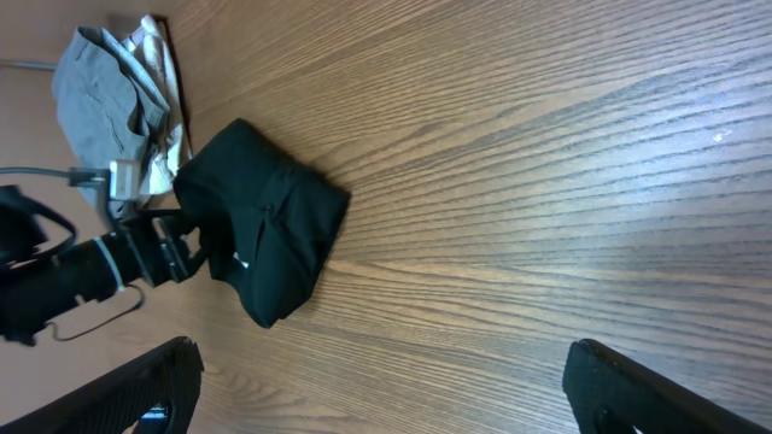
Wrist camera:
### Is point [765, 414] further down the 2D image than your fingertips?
Yes.

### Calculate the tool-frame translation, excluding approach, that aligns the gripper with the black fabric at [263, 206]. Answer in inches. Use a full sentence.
The sideways and vertical offset from the gripper's axis to the black fabric at [263, 206] is 5 inches left and 3 inches down.

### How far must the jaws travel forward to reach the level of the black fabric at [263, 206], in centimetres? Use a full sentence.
Projected onto the approach axis, the distance from the fingertips to the black fabric at [263, 206] comes to 30 centimetres.

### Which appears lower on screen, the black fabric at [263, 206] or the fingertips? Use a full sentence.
In the image, the fingertips appear lower than the black fabric at [263, 206].

